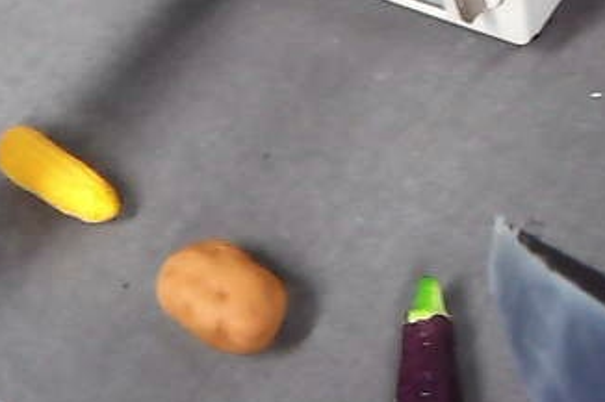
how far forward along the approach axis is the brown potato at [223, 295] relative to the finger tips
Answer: 12.7 in
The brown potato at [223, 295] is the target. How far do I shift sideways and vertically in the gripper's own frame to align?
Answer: right: 0.2 in; down: 9.4 in
